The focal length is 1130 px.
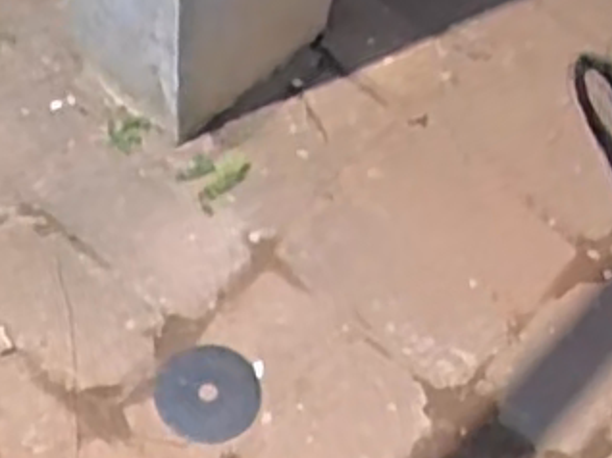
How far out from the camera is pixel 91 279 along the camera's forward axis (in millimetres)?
996

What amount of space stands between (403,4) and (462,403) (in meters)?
0.480

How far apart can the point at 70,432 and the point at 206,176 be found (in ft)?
0.933

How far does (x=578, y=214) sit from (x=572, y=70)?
0.610 feet

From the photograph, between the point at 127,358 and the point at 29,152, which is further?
the point at 29,152

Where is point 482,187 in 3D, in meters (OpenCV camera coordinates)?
(0.170, -0.039, 1.109)

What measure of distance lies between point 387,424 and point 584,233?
0.952 ft

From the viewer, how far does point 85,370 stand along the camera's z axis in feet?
3.104

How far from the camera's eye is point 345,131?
112.3 cm

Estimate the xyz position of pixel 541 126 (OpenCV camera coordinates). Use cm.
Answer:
(23.9, -10.3, 117.4)

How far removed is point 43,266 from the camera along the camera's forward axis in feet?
3.276

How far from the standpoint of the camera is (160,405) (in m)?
0.939

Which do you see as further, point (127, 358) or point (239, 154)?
point (239, 154)

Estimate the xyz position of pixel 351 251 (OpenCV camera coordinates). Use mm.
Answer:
(42, 21, 1053)

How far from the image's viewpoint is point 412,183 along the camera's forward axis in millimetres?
1098

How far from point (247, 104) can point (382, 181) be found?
154mm

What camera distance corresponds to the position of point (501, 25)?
124.3 cm

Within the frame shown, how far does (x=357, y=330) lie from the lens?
99.7 centimetres

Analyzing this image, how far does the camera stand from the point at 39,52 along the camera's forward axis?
3.746 ft

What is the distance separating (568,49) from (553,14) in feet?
0.161
